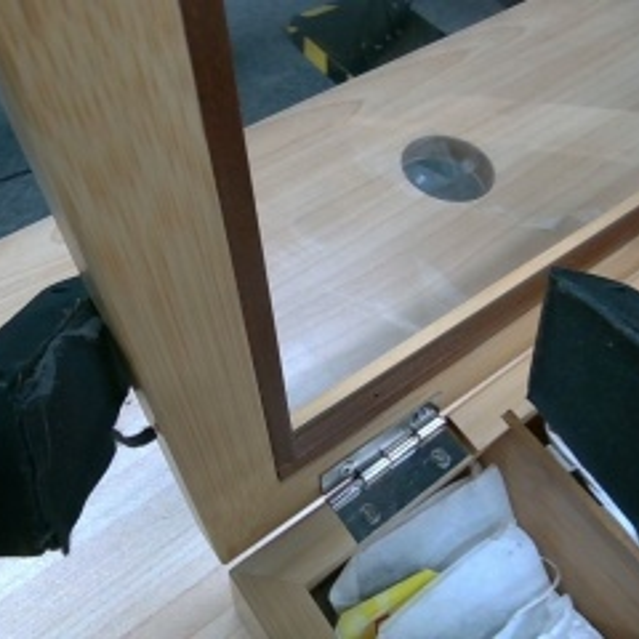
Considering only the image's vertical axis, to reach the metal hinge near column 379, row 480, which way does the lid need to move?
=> Down.
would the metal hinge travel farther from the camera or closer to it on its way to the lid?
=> Farther.
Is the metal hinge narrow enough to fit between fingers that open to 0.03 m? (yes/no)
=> Yes.
